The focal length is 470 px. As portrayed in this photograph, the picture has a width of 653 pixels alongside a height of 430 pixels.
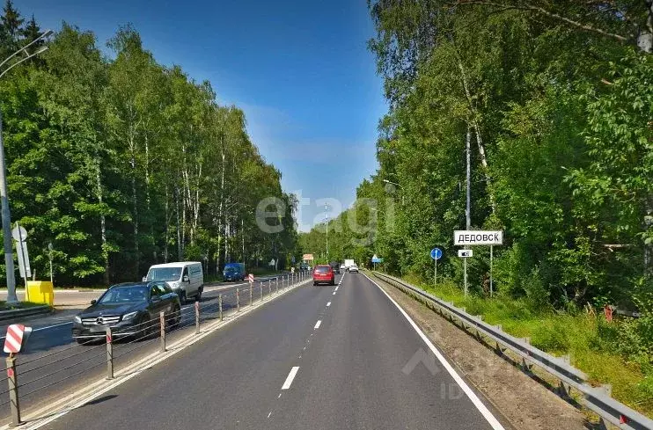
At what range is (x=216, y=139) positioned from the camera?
171 feet

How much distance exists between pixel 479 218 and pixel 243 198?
3730 centimetres

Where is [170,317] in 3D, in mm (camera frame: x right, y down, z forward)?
(-4971, 3249, 15039)

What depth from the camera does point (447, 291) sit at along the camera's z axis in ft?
80.7

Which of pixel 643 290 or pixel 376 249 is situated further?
pixel 376 249

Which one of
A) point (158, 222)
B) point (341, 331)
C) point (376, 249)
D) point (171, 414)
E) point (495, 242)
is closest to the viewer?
point (171, 414)

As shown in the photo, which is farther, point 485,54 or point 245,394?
point 485,54

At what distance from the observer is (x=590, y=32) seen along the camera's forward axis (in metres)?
11.6

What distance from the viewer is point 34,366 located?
10.1 m

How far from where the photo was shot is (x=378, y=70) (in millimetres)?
24781

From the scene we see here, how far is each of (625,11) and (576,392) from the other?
26.7ft

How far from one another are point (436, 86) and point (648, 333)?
51.1ft

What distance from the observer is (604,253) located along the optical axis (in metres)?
13.2

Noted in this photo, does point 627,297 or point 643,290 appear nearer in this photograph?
point 643,290

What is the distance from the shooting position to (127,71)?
38.8m

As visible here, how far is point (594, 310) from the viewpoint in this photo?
13.0 metres

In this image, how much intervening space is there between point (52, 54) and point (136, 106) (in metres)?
8.08

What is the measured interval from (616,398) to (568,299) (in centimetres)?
923

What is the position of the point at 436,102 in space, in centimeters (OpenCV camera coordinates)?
(511, -526, 2205)

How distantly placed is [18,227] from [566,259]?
22000mm

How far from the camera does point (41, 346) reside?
12.5 metres

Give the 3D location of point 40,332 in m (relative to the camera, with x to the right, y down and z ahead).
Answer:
(-9.22, 3.81, 15.25)

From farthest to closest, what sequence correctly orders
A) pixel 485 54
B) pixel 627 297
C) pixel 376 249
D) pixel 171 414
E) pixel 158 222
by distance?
pixel 376 249 > pixel 158 222 > pixel 485 54 > pixel 627 297 > pixel 171 414
